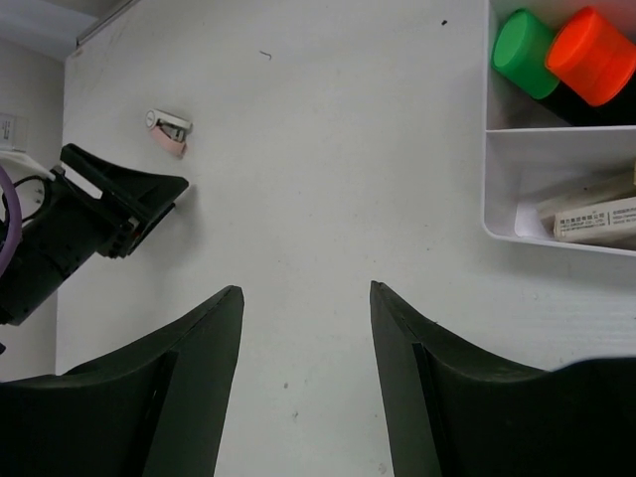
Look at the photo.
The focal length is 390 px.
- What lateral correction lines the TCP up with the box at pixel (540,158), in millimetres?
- 126 mm right.
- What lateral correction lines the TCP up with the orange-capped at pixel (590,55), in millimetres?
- 115 mm right.
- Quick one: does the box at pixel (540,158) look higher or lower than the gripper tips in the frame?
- Higher.
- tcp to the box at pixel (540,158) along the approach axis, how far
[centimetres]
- 9 cm.
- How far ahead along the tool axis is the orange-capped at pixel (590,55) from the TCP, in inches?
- 3 in.
